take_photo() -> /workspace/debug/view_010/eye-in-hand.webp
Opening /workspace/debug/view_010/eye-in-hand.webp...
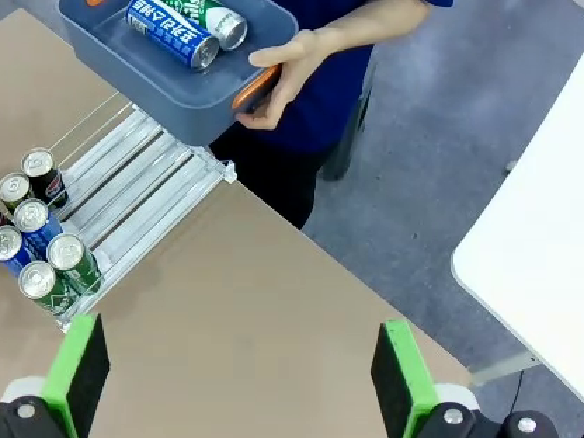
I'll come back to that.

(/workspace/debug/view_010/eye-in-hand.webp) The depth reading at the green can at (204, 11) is 62 cm.
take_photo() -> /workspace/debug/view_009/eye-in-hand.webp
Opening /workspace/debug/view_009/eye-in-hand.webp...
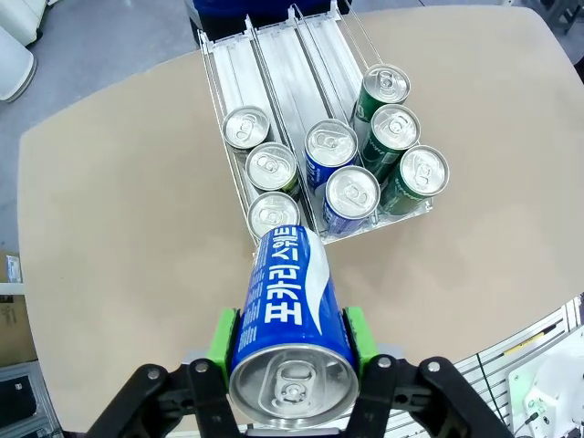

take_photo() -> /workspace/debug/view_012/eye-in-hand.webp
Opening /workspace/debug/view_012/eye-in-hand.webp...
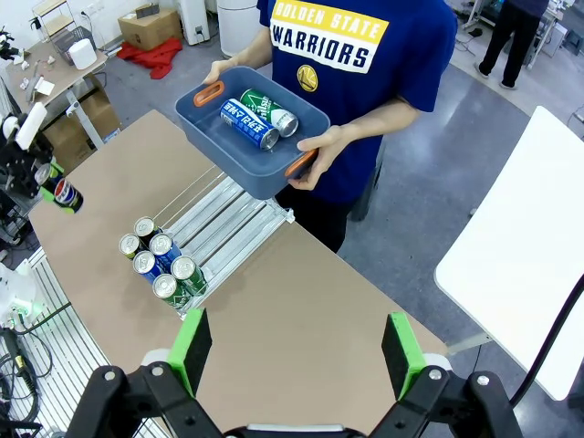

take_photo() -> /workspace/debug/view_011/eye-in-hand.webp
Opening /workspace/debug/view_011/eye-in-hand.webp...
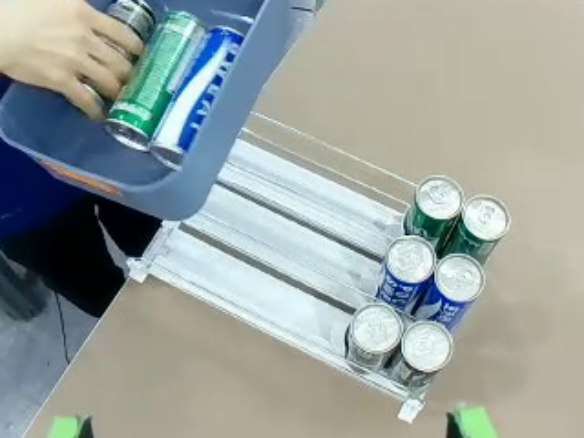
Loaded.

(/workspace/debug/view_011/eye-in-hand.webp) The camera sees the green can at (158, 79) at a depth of 58 cm.
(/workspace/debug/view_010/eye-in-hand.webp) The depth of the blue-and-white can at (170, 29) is 60 cm.
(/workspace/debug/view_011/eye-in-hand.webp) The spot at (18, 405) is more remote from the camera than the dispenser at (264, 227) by 76 cm.
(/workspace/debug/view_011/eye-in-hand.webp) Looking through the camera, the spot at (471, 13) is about 97 cm away.
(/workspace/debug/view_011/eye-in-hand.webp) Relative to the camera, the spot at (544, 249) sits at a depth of 80 cm.
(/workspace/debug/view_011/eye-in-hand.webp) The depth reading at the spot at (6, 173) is 77 cm.
